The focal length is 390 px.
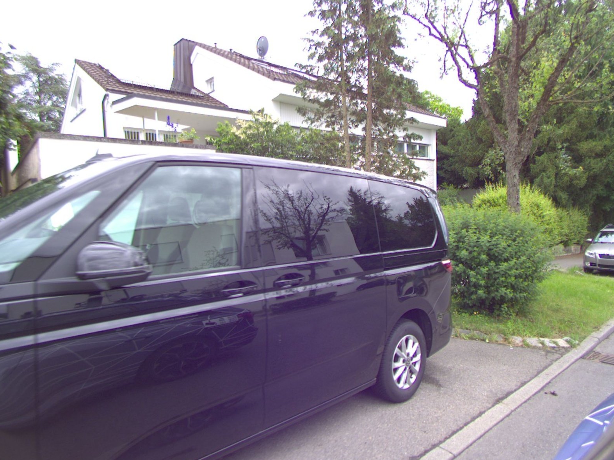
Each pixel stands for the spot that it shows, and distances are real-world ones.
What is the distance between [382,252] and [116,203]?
1.93 metres

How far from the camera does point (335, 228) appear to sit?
3136mm

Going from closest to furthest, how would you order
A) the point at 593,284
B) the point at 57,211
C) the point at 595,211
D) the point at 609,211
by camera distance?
the point at 57,211 → the point at 593,284 → the point at 595,211 → the point at 609,211

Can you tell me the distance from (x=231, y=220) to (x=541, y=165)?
19.7 meters

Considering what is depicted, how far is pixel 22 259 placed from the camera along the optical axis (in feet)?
4.75

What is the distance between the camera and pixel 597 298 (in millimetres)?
7281

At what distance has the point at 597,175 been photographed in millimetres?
19256

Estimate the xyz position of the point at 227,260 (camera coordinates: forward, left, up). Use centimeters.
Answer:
(349, 73, -26)

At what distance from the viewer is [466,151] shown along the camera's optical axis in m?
21.5

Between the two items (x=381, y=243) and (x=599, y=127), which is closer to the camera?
(x=381, y=243)

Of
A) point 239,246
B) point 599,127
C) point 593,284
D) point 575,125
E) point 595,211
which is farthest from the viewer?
point 595,211

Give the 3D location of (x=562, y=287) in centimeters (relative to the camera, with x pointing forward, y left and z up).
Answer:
(787, -498, -109)

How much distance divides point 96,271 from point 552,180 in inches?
746

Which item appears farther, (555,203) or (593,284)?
(555,203)

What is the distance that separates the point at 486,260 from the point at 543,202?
1238 cm

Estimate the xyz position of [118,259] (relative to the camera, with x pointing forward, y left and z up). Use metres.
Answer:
(2.85, 1.42, -0.21)

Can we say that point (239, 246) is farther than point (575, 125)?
No

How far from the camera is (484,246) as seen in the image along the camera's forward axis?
18.2ft

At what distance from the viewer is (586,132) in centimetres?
1888

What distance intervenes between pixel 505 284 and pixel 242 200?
15.0 ft

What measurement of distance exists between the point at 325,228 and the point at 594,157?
1940 cm

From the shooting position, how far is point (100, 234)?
1656mm

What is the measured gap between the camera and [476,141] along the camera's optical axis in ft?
73.7
